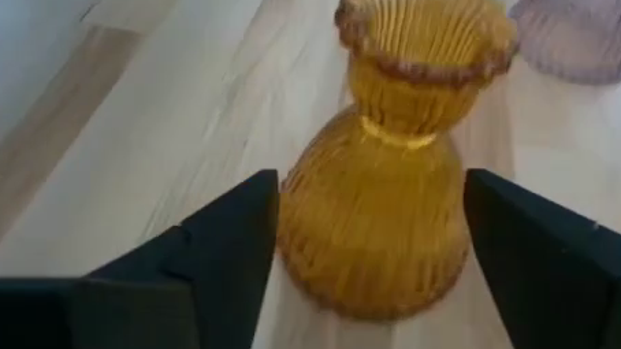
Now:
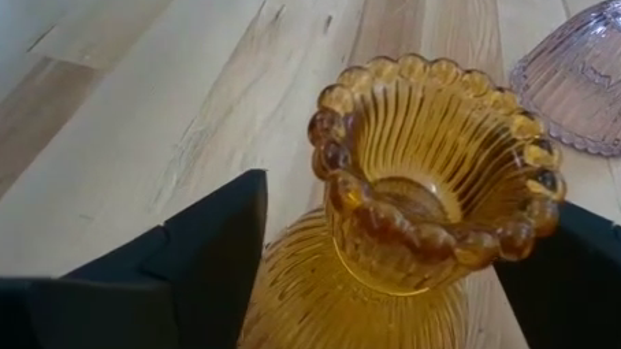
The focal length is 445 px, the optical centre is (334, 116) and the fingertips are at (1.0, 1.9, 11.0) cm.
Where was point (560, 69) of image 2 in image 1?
[547, 10]
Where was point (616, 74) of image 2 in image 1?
[596, 9]
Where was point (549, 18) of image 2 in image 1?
out of view
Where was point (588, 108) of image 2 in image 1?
[574, 42]
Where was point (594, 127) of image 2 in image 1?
[580, 59]
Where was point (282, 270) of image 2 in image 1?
[313, 172]
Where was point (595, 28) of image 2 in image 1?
out of view
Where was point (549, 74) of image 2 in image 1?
[538, 16]
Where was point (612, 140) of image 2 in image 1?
[597, 68]
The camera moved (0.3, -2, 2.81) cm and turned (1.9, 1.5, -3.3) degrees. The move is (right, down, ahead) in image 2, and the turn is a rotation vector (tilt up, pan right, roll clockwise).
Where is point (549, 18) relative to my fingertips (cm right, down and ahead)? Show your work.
In image 1: out of view, so can't triangulate
Estimated depth ≈ 27.9 cm
Right of the camera = (x - centre x) × depth / focal length = (549 - 334) × 27.9 / 445 = 13.5 cm
Down from the camera = (y - centre y) × depth / focal length = (18 - 116) × 27.9 / 445 = -6.1 cm
Offset = (right, down, depth) - fingertips = (13.5, -6.1, 27.9) - (1.0, 1.9, 11.0) = (12.5, -8.0, 16.9) cm
Would the fingertips close on that exact spot? no
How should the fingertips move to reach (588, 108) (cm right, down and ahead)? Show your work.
In image 1: (574, 42)
Lens distortion: small
Corrected for the turn = (574, 42) rotated by (-1.9, -1.5, 3.3) degrees = (562, 71)
Disparity in y = 71 - 108 = -37 px
Pixels from centre = 71 - 116 = -45 px
Depth = (focal length × move down - pixels from centre × move ahead) / disparity = (445 × (-2) - (-45) × 2.81) / (-37) = (-890 - (-126.45)) / (-37) = -763.55 / (-37) = 20.6 cm
Right of the camera = (x - centre x) × depth / focal length = (588 - 334) × 20.6 / 445 = 11.8 cm
Down from the camera = (y - centre y) × depth / focal length = (108 - 116) × 20.6 / 445 = -0.4 cm
Offset = (right, down, depth) - fingertips = (11.8, -0.4, 20.6) - (1.0, 1.9, 11.0) = (10.8, -2.3, 9.6) cm
Would the fingertips close on that exact spot? no
